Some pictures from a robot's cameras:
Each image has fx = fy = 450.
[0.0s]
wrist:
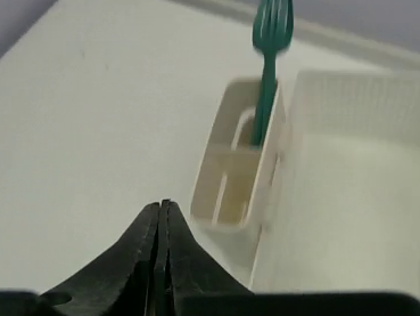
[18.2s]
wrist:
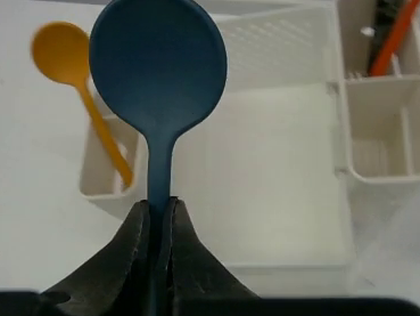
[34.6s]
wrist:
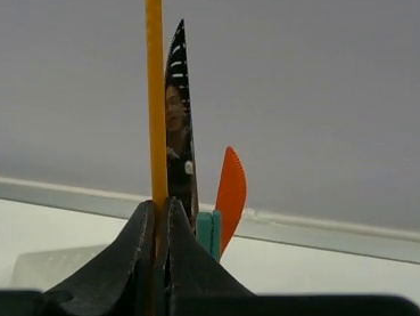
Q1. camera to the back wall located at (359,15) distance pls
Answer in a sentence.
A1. Looking through the camera, the back wall located at (359,15) is about 0.278 m away.

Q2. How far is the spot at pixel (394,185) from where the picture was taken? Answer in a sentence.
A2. The distance from the camera to the spot at pixel (394,185) is 0.385 m.

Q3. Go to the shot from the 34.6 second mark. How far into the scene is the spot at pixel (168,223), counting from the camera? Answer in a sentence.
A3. In camera coordinates, the spot at pixel (168,223) has a depth of 0.121 m.

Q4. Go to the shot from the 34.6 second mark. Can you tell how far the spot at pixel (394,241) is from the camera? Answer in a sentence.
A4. The picture puts the spot at pixel (394,241) at a depth of 0.419 m.

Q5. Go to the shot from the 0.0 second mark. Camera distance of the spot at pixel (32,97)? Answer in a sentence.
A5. From the look of it, the spot at pixel (32,97) is 0.591 m from the camera.

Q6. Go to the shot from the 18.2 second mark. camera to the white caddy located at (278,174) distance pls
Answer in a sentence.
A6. The white caddy located at (278,174) appears at a camera distance of 0.391 m.

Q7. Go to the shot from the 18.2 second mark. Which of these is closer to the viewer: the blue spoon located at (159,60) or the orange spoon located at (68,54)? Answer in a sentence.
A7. In the comparison between the blue spoon located at (159,60) and the orange spoon located at (68,54), the closer to the camera is the blue spoon.

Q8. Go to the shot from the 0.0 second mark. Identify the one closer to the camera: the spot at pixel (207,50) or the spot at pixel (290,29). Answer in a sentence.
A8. Measured from the camera, the closer of the spot at pixel (207,50) and the spot at pixel (290,29) is the spot at pixel (290,29).

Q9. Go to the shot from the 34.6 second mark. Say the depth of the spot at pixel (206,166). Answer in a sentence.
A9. From where the picture was taken, the spot at pixel (206,166) is about 0.443 m away.

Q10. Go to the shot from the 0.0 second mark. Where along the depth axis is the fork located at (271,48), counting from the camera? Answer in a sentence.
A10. The fork located at (271,48) appears at a camera distance of 0.318 m.

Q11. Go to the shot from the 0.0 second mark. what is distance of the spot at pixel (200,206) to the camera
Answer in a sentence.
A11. The spot at pixel (200,206) sits 0.313 m from the camera.

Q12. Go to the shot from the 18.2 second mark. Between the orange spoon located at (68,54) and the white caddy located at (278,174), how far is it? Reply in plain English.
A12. Straight-line distance, the white caddy located at (278,174) to the orange spoon located at (68,54): 0.200 m.

